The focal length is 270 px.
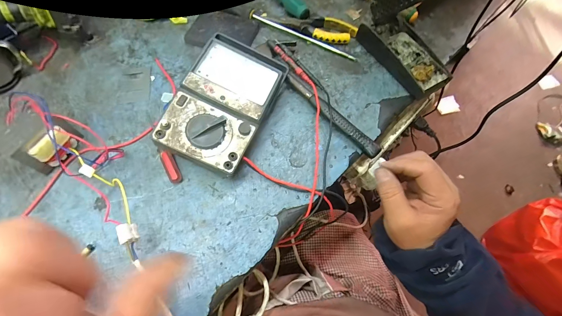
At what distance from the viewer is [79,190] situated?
341 millimetres

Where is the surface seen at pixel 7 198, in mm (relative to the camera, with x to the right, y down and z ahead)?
(-342, 51, 335)

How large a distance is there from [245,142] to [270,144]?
5.3 cm

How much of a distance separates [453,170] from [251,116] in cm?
139.4

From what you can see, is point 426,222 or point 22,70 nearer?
point 426,222

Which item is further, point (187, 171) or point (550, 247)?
point (550, 247)

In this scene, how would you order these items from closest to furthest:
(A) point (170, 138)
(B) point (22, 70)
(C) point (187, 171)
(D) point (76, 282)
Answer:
(D) point (76, 282)
(A) point (170, 138)
(C) point (187, 171)
(B) point (22, 70)

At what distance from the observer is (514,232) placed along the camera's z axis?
0.988m

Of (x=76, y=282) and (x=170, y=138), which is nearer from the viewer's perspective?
(x=76, y=282)

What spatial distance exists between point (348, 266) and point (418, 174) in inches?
13.31

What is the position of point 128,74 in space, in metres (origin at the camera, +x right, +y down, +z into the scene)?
(-0.240, -0.132, 0.422)

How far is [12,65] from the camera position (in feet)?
1.307

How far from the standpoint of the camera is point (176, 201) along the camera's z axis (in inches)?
13.48

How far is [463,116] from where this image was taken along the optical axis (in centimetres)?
141.9

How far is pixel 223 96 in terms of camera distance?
0.343m

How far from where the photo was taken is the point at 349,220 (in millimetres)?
639

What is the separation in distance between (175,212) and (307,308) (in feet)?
0.694

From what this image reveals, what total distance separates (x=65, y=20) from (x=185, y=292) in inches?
16.34

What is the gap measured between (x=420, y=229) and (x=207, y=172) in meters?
0.266

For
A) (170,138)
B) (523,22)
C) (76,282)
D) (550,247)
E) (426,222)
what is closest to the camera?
(76,282)

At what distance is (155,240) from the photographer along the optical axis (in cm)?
32.1

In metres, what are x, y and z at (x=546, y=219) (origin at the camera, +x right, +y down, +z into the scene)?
(0.909, 0.212, 0.918)

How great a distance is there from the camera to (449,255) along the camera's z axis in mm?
287
